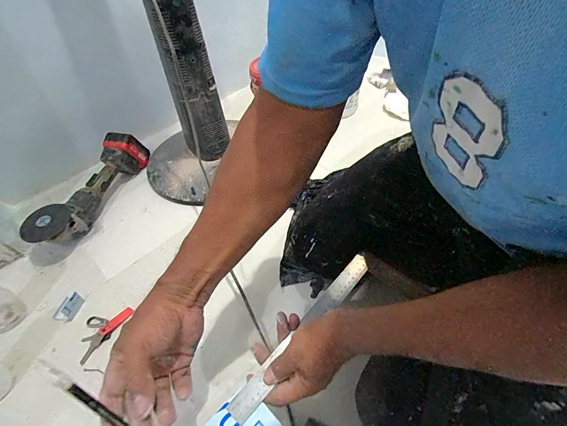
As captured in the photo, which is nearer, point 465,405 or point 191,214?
point 465,405

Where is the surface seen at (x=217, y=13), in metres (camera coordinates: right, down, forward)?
(-0.215, -0.656, 1.013)

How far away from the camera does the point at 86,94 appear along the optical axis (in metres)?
0.897

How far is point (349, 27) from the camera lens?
25.7cm

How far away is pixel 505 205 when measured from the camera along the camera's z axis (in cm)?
21.5

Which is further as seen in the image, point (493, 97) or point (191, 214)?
point (191, 214)

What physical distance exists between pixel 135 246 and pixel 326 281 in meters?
0.451

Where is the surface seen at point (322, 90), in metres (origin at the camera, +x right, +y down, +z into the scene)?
(0.039, -0.120, 0.302)

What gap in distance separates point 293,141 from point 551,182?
22.6 cm

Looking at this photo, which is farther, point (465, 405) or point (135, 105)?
point (135, 105)

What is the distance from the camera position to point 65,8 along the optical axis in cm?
73.9

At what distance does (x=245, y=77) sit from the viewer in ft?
3.976

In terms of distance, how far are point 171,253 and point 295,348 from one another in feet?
1.500

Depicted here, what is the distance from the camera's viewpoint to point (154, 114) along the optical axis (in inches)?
46.91

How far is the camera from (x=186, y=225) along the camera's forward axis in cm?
75.9

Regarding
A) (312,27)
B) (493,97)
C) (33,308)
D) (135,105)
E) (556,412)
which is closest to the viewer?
(493,97)

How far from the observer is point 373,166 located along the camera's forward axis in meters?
0.508

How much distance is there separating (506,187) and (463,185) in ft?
0.157

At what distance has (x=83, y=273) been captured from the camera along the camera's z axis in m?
0.674

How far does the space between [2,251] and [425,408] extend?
866mm

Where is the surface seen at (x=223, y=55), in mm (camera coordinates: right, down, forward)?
(-214, -560, 1097)

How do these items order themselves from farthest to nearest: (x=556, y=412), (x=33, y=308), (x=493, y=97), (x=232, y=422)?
(x=33, y=308) → (x=232, y=422) → (x=556, y=412) → (x=493, y=97)
